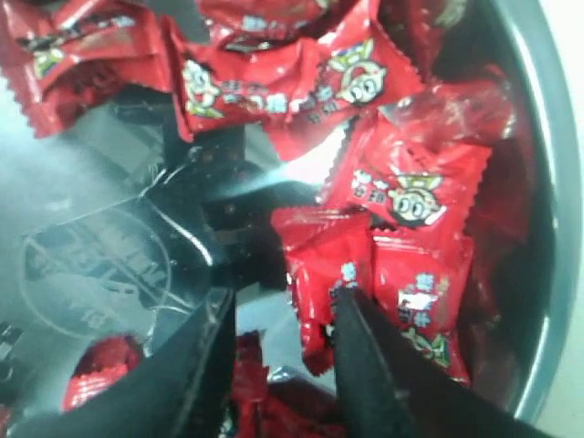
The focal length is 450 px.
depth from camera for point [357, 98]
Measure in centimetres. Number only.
10.8

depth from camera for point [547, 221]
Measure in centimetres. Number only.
10.3

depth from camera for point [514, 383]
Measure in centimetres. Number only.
11.6

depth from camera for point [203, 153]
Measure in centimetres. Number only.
11.9

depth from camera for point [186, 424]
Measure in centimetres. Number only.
6.4

